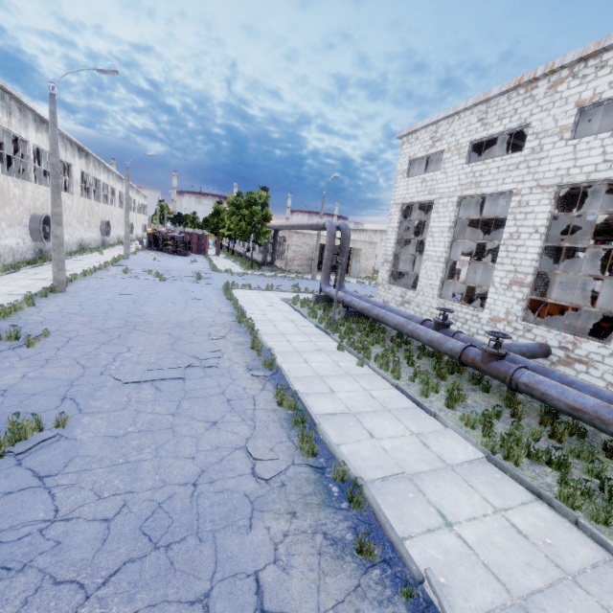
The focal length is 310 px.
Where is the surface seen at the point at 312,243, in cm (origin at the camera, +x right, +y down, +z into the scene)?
(78, -789, 3856)

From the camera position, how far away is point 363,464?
5.51m

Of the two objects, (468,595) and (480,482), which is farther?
(480,482)

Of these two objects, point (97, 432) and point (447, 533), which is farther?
point (97, 432)

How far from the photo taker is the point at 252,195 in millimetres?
33000

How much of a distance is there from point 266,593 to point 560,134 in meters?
15.5

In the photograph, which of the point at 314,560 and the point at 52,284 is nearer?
the point at 314,560

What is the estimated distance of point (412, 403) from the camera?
26.4ft

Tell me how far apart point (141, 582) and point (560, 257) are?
1335 inches

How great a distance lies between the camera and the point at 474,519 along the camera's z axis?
464 centimetres

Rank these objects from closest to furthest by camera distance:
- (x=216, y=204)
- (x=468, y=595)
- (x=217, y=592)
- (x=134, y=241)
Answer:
(x=217, y=592) < (x=468, y=595) < (x=134, y=241) < (x=216, y=204)

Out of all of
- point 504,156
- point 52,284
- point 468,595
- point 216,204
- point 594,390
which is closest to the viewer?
point 468,595

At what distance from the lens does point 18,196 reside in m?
19.1

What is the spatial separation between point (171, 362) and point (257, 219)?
26838mm

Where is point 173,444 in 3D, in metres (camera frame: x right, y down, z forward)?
(-2.34, 2.44, 5.41)

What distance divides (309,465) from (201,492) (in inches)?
70.4

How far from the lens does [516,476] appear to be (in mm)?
5574

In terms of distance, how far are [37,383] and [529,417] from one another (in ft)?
39.3

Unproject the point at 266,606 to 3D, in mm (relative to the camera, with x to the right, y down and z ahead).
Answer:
(-416, 3146, 3211)

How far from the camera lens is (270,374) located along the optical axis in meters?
8.48

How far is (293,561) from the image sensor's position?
3.70 metres

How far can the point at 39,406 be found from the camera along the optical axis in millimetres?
5996

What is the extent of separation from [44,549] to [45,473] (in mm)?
1346
